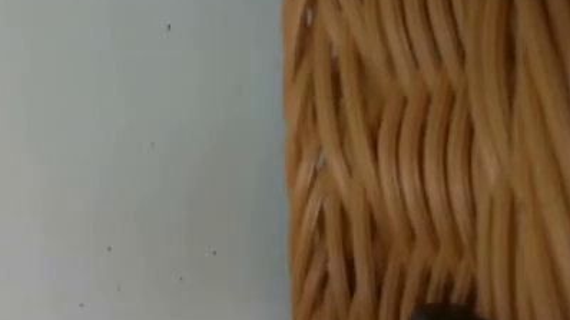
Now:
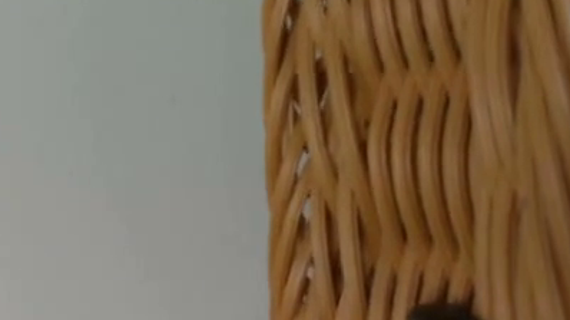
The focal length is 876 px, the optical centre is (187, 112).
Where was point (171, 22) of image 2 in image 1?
out of view
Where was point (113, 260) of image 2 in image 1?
out of view
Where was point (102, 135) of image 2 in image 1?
out of view
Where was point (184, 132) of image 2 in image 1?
out of view
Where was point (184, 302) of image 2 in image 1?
out of view
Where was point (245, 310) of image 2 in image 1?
out of view
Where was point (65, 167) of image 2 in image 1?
out of view
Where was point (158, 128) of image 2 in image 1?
out of view
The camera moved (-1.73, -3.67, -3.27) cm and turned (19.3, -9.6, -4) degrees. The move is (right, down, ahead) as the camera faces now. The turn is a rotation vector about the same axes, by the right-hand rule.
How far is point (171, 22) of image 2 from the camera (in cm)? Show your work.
Match in image 1: out of view, so can't triangulate
Depth by eye ~ 28.1 cm
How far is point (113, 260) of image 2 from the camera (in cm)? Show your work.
Match in image 1: out of view, so can't triangulate
Depth by eye ~ 25.2 cm
